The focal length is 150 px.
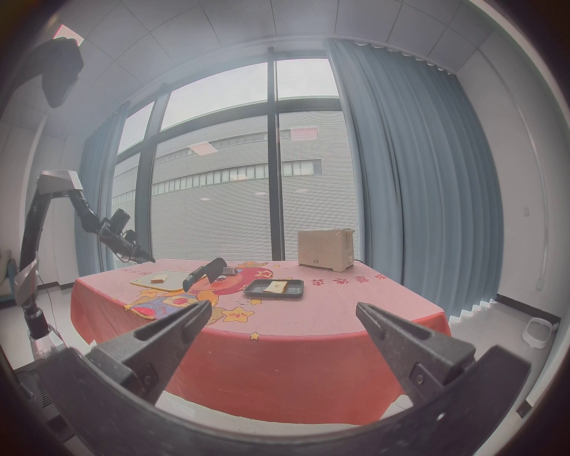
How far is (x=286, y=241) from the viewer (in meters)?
1.144

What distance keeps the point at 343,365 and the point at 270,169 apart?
3.591 feet

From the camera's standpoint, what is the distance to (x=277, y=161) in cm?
105.3

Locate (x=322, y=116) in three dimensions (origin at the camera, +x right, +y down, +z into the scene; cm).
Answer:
(31.0, -92.3, 108.9)

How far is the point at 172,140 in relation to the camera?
4.280 feet

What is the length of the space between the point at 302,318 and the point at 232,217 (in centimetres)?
110.2

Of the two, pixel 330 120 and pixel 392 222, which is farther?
pixel 330 120

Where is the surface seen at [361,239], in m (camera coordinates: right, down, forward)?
(0.477, 0.070, 0.899)

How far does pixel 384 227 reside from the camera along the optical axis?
81.8cm

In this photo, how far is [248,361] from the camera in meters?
0.217

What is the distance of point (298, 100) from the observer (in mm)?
1078

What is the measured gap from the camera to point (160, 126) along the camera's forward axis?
4.242ft

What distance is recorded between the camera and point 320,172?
1.110 metres

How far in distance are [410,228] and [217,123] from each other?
70.59 inches

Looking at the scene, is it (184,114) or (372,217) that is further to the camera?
(184,114)

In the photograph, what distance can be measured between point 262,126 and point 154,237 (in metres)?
1.569

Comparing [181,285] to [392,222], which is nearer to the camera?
[181,285]

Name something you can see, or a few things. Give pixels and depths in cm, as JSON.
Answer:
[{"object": "cream toaster", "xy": [325, 249], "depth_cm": 59.8}, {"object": "dark rectangular plate", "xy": [261, 291], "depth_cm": 39.7}]
